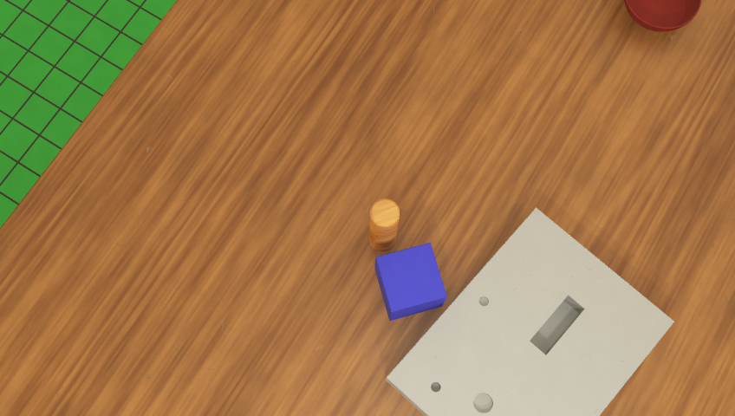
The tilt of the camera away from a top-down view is 17 degrees.
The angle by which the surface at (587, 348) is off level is 0 degrees.
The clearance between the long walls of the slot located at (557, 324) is 1.6 centimeters.
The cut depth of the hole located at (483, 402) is 0.5 centimeters.
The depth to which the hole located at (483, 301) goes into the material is 0.3 centimeters.
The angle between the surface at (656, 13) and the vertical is 90 degrees.
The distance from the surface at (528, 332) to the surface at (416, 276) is 9.8 centimeters.
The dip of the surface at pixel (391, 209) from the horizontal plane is 1 degree.
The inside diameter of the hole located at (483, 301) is 0.8 centimeters.
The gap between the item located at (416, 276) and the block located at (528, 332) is 0.5 centimeters.
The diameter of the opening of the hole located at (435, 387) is 0.7 centimeters.
